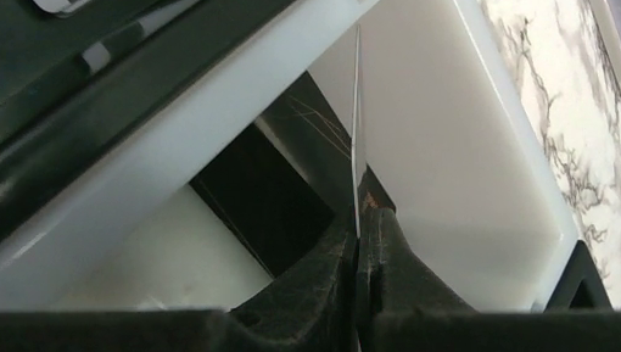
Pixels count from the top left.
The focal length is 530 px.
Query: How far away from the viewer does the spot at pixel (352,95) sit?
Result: 0.186 m.
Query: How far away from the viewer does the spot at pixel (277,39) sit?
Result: 0.100 m.
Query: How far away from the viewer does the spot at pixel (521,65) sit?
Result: 0.285 m.
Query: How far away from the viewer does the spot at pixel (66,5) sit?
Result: 0.148 m.
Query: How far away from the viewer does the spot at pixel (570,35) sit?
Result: 0.317 m.
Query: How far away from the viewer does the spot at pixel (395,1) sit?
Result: 0.142 m.
